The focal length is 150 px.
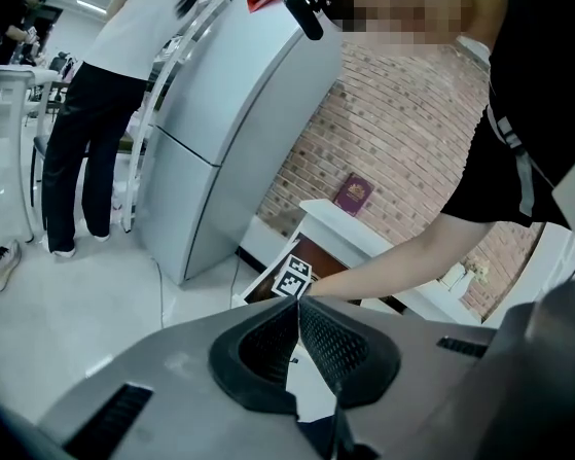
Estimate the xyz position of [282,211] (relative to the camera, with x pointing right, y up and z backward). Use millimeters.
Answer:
(-35, 126, -1056)

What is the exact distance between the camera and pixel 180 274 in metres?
0.691

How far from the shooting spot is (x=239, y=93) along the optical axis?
37.5 cm

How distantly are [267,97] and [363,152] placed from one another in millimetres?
637

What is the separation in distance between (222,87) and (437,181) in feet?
3.881

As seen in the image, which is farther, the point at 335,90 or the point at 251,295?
the point at 335,90

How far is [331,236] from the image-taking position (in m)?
0.417

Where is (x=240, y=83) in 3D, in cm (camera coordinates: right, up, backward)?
(-15.5, 45.5, -36.5)

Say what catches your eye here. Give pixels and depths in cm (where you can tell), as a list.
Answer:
- grey refrigerator (220, 133): 42.6 cm
- standing person (97, 112)
- red booklet (353, 192): 83.7 cm

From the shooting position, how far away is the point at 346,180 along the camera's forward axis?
34.43 inches

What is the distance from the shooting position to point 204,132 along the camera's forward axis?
0.444m

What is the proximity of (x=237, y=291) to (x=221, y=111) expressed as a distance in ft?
3.084

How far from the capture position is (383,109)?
27.28 inches

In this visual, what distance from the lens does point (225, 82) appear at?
14.86 inches

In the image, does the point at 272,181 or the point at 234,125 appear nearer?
the point at 234,125

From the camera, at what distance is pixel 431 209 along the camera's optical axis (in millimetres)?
735

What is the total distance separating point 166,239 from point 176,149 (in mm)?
410

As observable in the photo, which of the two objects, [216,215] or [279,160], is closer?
[216,215]
